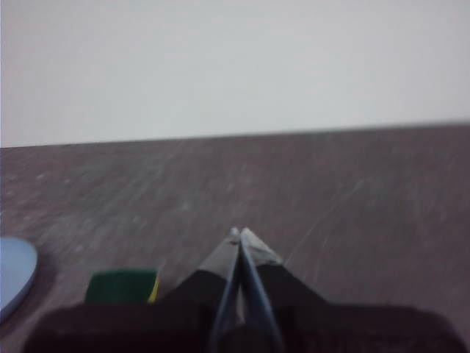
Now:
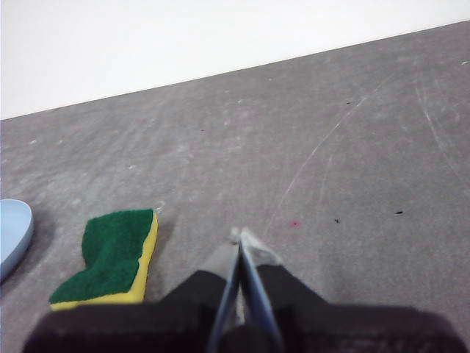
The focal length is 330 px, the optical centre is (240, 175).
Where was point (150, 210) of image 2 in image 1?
[153, 274]
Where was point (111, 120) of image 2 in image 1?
[120, 167]
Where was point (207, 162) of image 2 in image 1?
[210, 225]
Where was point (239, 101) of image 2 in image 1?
[244, 166]
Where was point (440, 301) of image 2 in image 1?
out of view
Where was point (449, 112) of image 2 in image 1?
[435, 210]
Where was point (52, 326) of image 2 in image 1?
on the gripper
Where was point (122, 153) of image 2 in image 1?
[128, 203]
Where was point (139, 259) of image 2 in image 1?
hidden
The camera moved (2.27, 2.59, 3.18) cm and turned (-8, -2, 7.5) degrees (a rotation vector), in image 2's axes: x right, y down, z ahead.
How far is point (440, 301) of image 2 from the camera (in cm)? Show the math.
Same point in image 1: out of view, so can't triangulate
Depth: about 21.6 cm
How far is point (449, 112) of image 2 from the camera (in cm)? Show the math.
Same point in image 1: (435, 210)
Lens distortion: small
Without the rotation = (435, 210) rotated by (8, 2, -7.5) degrees = (451, 137)
Shift in y = 137 - 112 = 25 px
Pixels from centre = 137 - 175 = -38 px
Depth = (focal length * move down - pixels from centre * move ahead) / shift = (330 * 2.59 - (-38) * 3.18) / 25 = (854.7 - (-120.84)) / 25 = 975.54 / 25 = 39.0 cm
